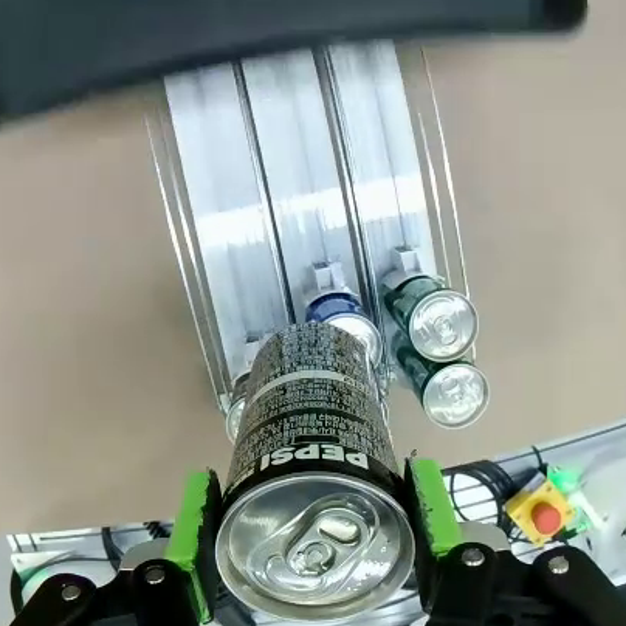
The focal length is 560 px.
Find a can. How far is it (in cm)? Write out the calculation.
Pixel: (437, 319)
Endpoints: (405, 331), (457, 292)
Apparent size = √((457 − 405)² + (331 − 292)²) = 65 px
True size ≈ 4.7 cm
Depth = focal length × true size ÷ apparent size = 560 × 4.7 ÷ 65 = 40.5 cm
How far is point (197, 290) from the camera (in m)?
0.53
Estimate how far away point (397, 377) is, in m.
0.55
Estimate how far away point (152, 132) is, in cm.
49.0
